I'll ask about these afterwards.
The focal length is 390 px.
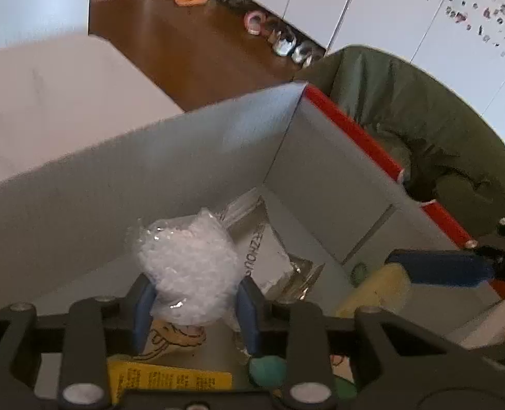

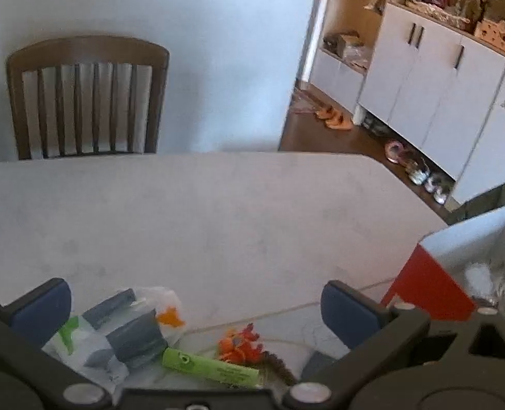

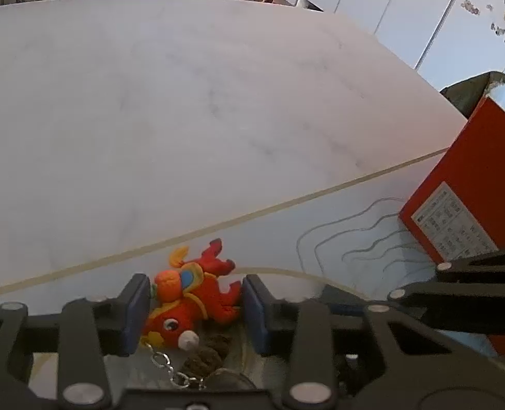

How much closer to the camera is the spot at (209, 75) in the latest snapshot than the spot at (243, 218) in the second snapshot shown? 20.0 cm.
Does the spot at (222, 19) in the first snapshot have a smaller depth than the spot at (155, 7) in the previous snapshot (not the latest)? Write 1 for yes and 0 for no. 0
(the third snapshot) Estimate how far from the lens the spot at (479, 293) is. 12.7 cm.
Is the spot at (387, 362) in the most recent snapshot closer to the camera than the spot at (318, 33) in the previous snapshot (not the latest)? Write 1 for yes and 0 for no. 1
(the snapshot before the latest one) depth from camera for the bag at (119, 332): 27.8 cm.
